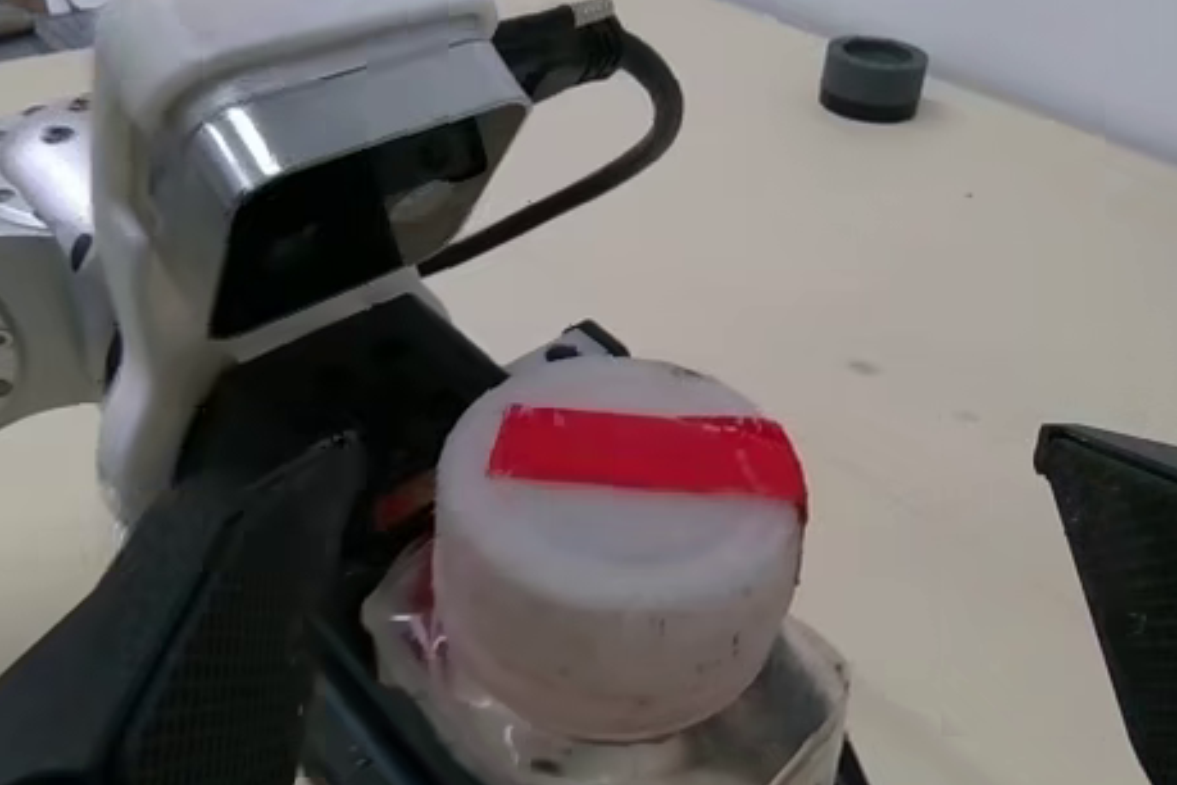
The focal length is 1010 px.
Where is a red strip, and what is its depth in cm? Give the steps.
Position in the image: (696, 455)
Edges: (501, 429), (801, 470)
Span in the image = sqrt((801 - 501)^2 + (470 - 429)^2) = 303 px
Real span: about 3.2 cm
Distance = focal length * real span / span in the image = 1010 * 3.2 / 303 = 10.7 cm
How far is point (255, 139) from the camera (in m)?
0.109
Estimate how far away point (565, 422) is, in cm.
10.8
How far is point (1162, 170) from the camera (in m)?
0.593
